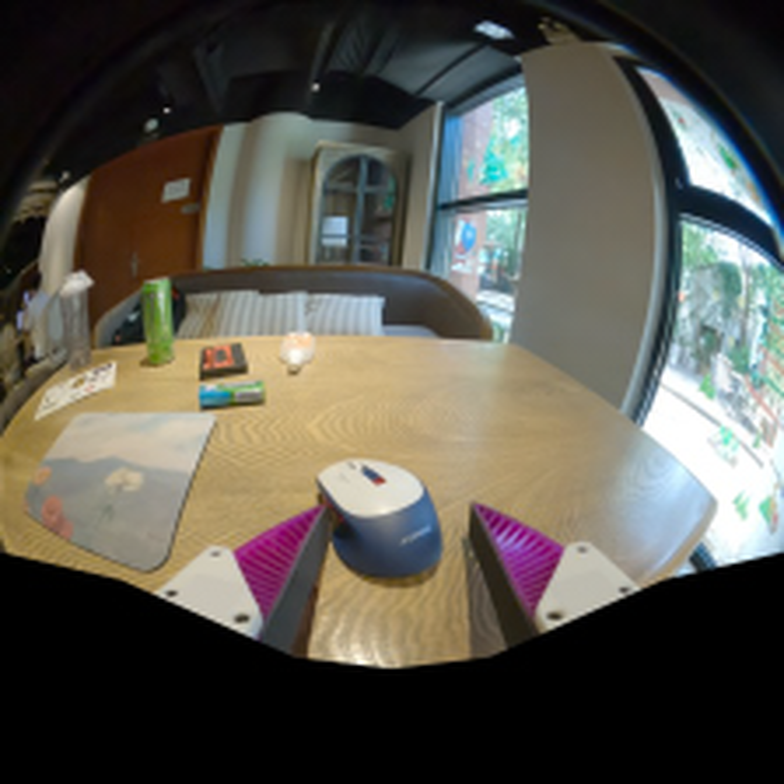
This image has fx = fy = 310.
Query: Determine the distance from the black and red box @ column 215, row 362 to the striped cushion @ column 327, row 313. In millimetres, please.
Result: approx. 913 millimetres
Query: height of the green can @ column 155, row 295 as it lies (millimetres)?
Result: approx. 148 millimetres
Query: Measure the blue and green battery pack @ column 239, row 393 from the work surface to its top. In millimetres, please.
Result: approx. 21 millimetres
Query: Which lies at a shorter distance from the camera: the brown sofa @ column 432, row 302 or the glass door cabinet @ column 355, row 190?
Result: the brown sofa
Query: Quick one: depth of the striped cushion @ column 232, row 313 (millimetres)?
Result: approx. 1183 millimetres
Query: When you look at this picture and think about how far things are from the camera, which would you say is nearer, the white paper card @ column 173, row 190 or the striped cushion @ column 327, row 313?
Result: the striped cushion
